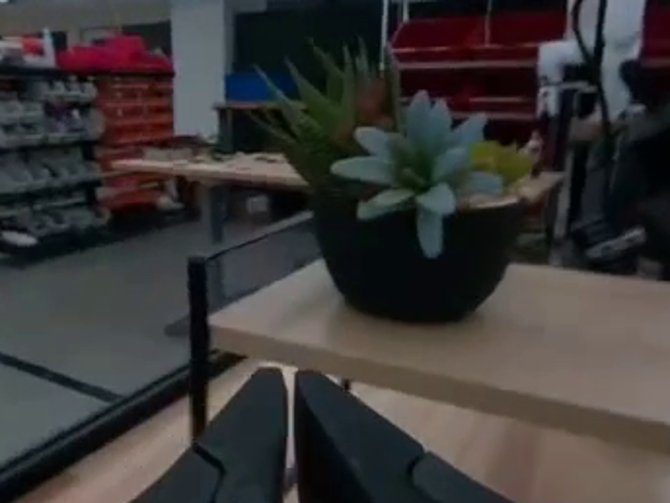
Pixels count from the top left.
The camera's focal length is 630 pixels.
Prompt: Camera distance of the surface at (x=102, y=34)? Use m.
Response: 4.590 metres.

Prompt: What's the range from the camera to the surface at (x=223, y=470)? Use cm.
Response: 6.6 centimetres.

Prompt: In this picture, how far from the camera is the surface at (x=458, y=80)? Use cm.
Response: 382.3 centimetres.

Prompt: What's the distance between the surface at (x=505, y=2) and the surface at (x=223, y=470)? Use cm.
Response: 405.6 centimetres.

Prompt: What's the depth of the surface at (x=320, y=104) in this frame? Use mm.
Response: 313 millimetres.

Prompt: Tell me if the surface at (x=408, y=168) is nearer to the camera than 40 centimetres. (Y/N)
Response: Y.

